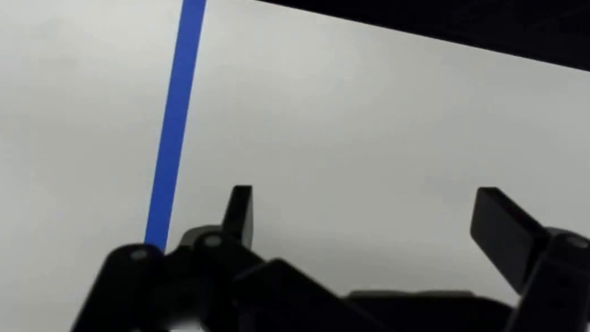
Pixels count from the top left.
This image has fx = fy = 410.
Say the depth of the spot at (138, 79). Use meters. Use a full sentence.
The spot at (138, 79) appears at a camera distance of 0.420 meters.

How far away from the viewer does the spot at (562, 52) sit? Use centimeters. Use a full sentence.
The distance from the camera to the spot at (562, 52) is 137.4 centimeters.

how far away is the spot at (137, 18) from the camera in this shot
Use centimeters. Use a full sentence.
The distance from the camera to the spot at (137, 18) is 41.3 centimeters.

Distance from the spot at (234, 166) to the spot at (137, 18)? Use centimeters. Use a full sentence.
The actual distance between the spot at (137, 18) and the spot at (234, 166) is close to 18.2 centimeters.

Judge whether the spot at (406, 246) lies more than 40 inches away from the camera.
no

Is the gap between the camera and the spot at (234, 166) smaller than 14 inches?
no

